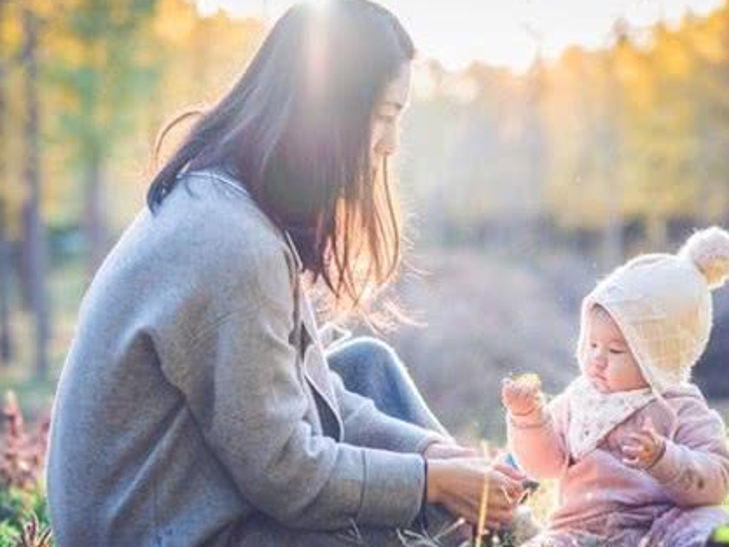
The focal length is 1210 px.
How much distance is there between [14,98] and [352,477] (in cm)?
1392

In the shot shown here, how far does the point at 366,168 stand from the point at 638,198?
68.0 ft

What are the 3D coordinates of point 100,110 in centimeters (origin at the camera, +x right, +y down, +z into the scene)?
(-316, -195, 1465)

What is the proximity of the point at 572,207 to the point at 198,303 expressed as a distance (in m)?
24.3

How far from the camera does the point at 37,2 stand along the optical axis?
49.8 ft

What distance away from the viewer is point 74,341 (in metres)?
2.96

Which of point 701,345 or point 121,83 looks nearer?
point 701,345

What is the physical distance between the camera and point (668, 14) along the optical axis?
19.6m

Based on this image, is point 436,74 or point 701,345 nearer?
point 701,345

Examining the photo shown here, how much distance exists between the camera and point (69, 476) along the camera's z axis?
9.57 feet

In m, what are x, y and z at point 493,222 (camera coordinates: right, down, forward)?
(3.40, -1.33, 31.59)

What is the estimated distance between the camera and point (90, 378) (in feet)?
9.34

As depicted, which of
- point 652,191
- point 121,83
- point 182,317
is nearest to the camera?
point 182,317

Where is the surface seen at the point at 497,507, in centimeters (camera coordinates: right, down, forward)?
(33, 59, 302)

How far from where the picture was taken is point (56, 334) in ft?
73.3

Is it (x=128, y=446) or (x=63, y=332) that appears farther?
(x=63, y=332)

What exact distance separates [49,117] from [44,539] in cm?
1240

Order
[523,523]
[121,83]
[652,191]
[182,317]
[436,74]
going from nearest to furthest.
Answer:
[182,317], [523,523], [121,83], [652,191], [436,74]

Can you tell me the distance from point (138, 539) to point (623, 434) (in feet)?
4.43

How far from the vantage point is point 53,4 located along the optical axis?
47.2ft

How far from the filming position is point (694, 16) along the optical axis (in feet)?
67.6

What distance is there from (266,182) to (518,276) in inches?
640

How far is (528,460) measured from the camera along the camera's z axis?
3.44 metres
